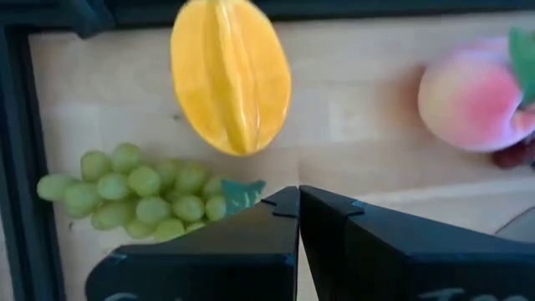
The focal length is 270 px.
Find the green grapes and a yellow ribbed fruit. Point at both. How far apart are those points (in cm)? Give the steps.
Green grapes: at (137, 194), depth ≈ 17.1 cm
Yellow ribbed fruit: at (230, 75), depth ≈ 15.6 cm
Offset in the image plane ≈ 9.4 cm
Depth offset = 17.1 − 15.6 = 1.5 cm
Straight-line distance = √(offset in the image plane² + depth offset²) = √(9.4² + 1.5²) = 9.5 cm
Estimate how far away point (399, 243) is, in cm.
4.9
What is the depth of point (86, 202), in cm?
16.8
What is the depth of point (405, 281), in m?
0.044
